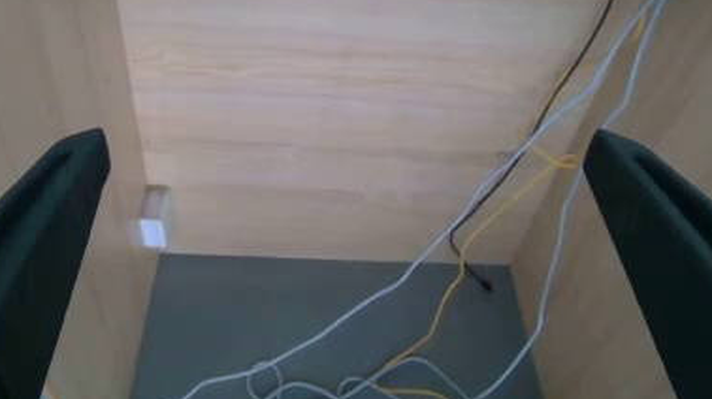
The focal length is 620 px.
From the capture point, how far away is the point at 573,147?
113.8cm

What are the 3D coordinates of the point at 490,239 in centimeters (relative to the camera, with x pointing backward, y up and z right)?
(-133.3, -8.4, 27.5)

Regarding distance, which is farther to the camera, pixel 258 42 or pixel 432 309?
pixel 432 309

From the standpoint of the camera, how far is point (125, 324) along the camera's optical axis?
3.430 ft

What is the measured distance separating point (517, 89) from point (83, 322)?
73.5cm

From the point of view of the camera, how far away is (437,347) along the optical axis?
1263 millimetres

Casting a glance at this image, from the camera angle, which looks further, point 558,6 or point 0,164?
point 558,6

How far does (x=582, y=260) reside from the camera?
3.627ft

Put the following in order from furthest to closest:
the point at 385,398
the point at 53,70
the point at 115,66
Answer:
the point at 385,398 → the point at 115,66 → the point at 53,70

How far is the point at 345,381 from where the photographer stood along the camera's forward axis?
119.9 centimetres

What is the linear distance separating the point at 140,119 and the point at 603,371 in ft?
2.77

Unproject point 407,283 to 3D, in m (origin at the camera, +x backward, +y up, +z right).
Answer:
(-1.337, -0.175, 0.106)

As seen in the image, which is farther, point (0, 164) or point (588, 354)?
point (588, 354)

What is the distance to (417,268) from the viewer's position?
1360 millimetres

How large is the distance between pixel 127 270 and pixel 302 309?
38.1 cm

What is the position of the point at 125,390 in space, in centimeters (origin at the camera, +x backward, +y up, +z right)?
(-108.4, -33.1, -39.7)

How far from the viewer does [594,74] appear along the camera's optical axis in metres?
1.03

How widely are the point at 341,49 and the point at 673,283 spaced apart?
34.89 inches

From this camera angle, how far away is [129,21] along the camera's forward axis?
35.18 inches

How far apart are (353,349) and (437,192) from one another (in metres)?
0.34

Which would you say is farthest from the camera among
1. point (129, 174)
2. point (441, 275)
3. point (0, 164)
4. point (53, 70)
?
point (441, 275)

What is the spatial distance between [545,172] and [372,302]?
41.8cm

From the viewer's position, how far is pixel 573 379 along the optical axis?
1131 millimetres
